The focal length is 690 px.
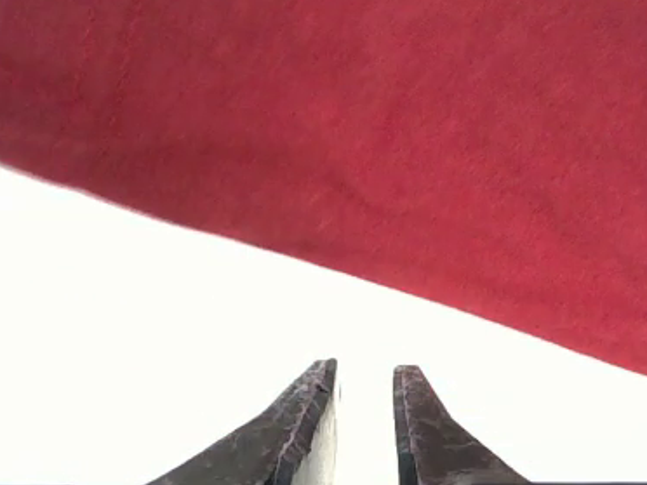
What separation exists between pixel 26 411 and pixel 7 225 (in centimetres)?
4.9

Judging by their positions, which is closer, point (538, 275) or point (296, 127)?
point (296, 127)

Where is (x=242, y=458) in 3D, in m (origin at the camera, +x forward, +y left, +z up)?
(0.091, 0.011, -0.029)

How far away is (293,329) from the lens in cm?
17.5

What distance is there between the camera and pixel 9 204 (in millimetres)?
148

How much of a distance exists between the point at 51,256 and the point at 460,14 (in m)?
0.103

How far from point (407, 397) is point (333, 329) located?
0.064 meters

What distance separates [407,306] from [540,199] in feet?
0.145

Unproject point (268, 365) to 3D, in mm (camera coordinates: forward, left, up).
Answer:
(179, 14, -32)

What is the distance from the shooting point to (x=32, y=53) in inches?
5.38

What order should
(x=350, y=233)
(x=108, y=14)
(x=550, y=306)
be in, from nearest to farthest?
(x=108, y=14), (x=350, y=233), (x=550, y=306)

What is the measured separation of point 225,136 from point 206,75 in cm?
1.3

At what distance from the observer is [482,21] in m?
0.149

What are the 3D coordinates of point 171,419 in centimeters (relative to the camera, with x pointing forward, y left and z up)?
(18.0, 4.0, -4.7)

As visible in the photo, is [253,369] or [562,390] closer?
[253,369]

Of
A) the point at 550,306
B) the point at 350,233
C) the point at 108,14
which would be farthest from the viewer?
the point at 550,306

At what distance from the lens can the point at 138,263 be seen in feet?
0.524

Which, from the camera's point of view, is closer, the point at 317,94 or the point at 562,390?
the point at 317,94

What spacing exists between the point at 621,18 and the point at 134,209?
118mm

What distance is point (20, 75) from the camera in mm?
138

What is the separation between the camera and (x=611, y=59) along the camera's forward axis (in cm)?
15.9

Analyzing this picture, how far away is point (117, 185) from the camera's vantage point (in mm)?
151

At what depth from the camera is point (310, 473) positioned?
100 millimetres
